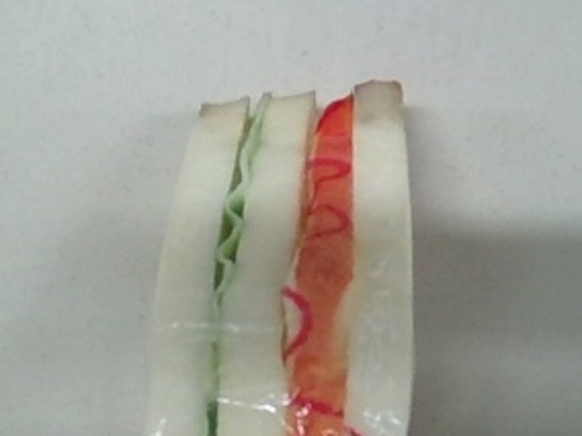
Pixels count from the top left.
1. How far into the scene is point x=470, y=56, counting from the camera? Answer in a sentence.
Its depth is about 203 mm.
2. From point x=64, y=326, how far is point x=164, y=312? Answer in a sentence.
It comes to 92 mm.
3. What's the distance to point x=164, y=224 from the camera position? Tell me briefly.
Roughly 213 mm from the viewpoint.
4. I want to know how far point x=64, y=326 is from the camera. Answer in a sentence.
That's 219 mm.
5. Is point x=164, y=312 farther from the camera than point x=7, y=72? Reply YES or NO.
NO
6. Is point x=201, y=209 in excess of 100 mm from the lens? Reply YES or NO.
YES
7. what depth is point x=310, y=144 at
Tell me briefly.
Around 166 mm.
